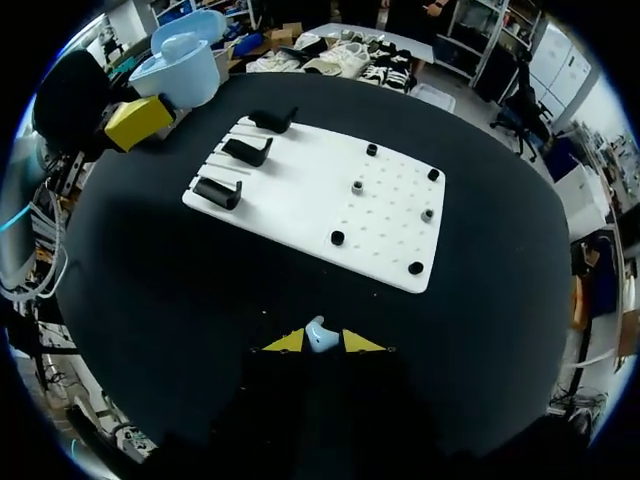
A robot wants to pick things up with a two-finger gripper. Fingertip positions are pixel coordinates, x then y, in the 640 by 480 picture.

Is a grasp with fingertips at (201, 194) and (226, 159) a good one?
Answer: No

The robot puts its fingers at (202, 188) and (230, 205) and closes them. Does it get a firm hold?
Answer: No

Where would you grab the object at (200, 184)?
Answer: [[213, 216], [231, 182]]

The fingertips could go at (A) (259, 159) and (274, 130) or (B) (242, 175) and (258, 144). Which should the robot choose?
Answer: B

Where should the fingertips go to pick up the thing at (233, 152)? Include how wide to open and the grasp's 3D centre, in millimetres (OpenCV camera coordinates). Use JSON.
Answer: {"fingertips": [[241, 173], [256, 146]], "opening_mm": 44, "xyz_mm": [-89, -110, 223]}

